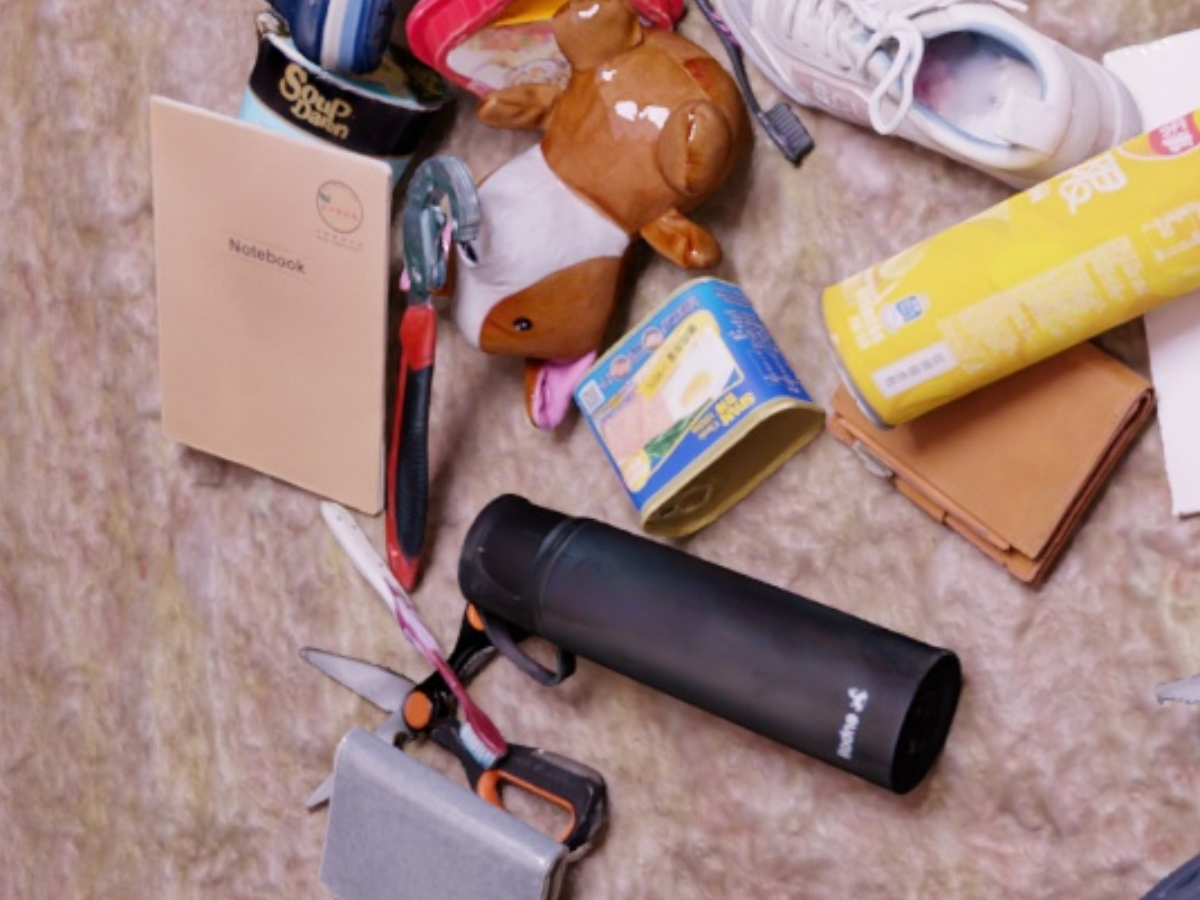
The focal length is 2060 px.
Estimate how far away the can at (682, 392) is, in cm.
99.4
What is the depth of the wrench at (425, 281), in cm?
102.5
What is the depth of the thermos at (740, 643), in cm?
97.0
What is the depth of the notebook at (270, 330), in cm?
109.4
